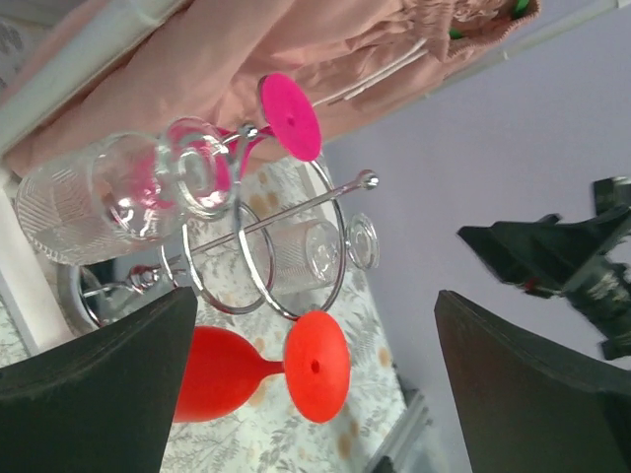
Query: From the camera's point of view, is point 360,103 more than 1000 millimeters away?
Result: No
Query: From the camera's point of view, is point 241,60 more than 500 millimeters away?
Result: No
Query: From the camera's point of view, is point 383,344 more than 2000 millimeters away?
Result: No
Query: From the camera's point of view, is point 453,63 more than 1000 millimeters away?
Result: No
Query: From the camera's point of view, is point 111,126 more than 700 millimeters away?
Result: No
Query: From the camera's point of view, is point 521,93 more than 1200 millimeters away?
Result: No
